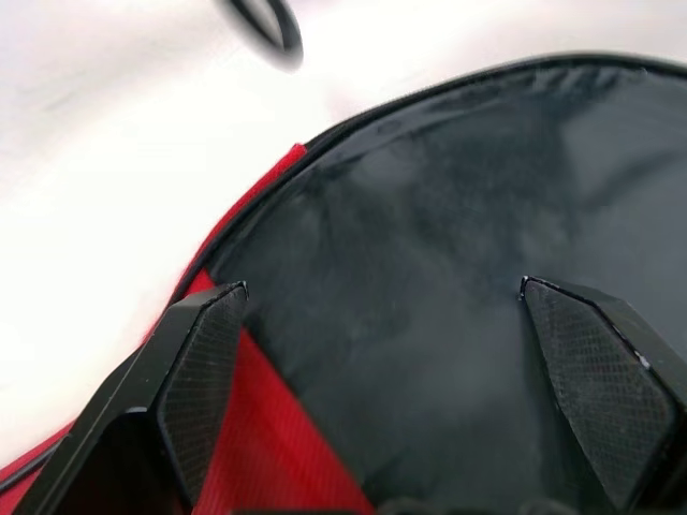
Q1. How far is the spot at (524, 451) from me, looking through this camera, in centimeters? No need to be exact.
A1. 9

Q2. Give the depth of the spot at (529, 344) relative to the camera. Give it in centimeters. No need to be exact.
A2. 10

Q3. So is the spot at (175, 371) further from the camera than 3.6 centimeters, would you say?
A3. yes

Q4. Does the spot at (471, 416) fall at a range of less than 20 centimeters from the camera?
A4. yes

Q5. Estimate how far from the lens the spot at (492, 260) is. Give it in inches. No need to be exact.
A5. 4

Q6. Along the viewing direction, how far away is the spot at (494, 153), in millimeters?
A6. 126

